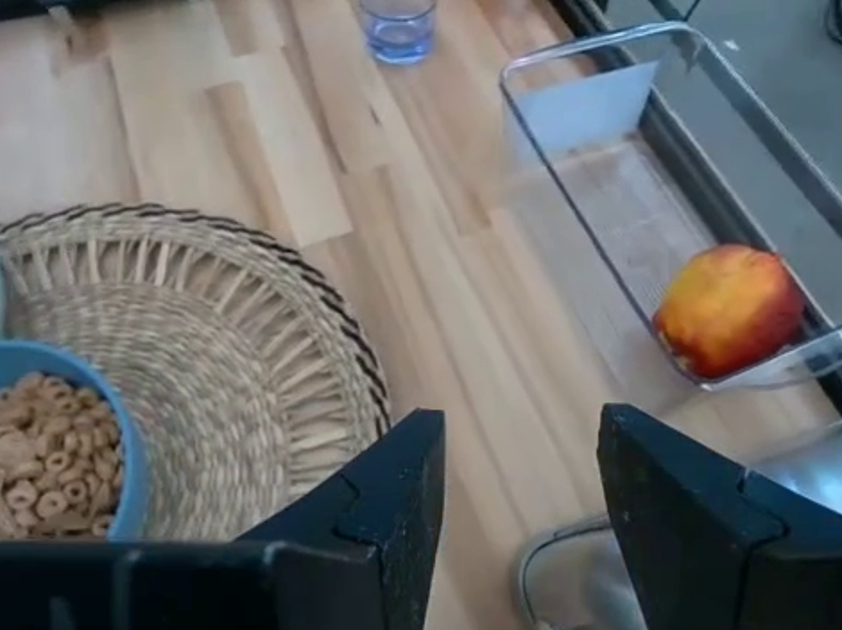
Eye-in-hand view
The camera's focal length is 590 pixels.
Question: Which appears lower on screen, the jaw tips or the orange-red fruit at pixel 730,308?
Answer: The jaw tips.

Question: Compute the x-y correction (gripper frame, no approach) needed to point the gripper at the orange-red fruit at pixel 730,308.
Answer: Right 5 in, down 2 in.

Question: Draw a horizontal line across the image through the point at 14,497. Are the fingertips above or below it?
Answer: Above.

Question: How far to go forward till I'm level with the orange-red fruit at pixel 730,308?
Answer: 9 in.

